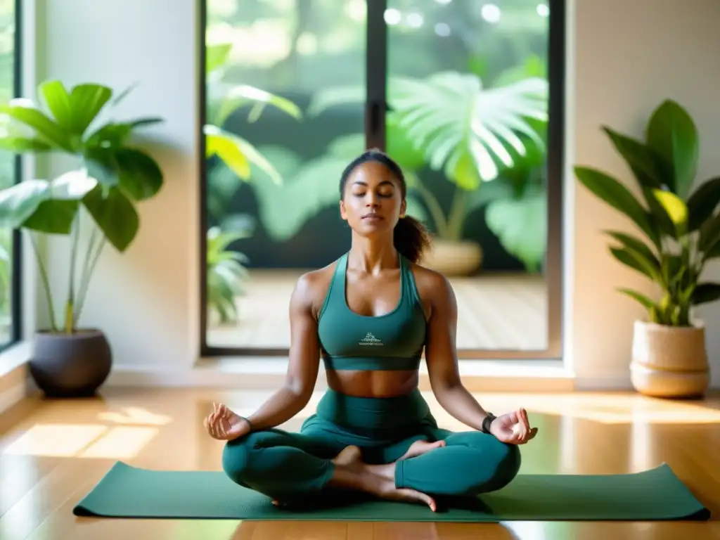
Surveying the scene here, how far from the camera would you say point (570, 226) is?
14.9 ft

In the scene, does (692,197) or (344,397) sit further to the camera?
(692,197)

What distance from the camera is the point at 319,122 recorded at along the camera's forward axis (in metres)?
4.76

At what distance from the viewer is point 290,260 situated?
484cm

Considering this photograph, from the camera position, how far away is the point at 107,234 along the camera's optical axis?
4.08 metres

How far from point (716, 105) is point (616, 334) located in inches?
42.5

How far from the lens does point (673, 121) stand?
428 cm

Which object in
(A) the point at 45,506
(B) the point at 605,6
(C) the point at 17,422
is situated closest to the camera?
(A) the point at 45,506

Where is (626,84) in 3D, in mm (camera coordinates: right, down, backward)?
(1142, -795, -4461)

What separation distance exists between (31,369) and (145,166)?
94 centimetres

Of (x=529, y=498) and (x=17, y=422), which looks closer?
(x=529, y=498)

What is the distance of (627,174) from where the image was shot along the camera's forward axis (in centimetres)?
448

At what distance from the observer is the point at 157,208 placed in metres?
4.54

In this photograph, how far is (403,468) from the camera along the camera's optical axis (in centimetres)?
267

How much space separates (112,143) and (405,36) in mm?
1400

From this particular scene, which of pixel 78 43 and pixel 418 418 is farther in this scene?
pixel 78 43

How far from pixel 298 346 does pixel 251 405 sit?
1390 millimetres

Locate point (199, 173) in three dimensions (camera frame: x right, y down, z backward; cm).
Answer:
(-72, -43, -464)

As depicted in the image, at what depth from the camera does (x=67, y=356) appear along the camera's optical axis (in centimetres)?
415

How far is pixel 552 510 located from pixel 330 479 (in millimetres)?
573

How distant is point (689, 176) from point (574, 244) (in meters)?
0.56

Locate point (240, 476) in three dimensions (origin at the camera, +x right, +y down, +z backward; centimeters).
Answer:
(-30, 51, -257)

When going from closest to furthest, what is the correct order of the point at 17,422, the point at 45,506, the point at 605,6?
the point at 45,506 → the point at 17,422 → the point at 605,6
